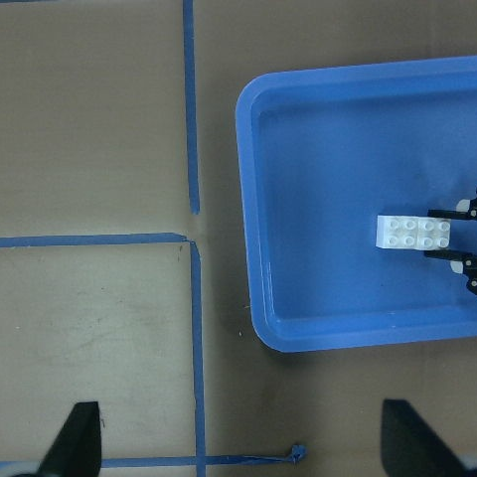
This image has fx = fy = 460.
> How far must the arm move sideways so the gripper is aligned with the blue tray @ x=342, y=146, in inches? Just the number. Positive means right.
+4.8
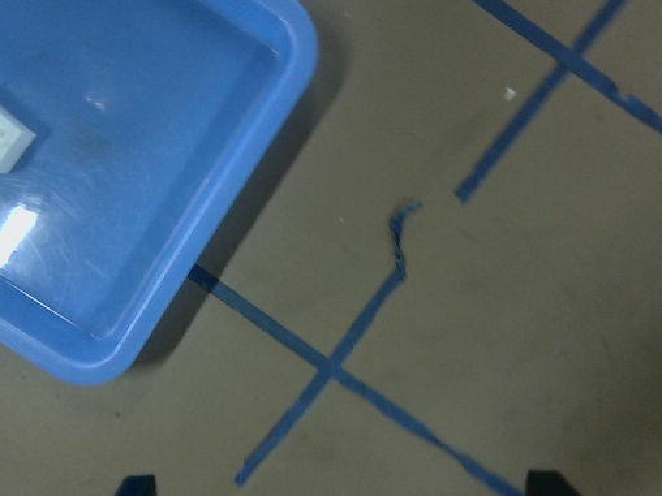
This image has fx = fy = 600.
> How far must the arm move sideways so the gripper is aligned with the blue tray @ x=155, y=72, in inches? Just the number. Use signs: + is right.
-3.9
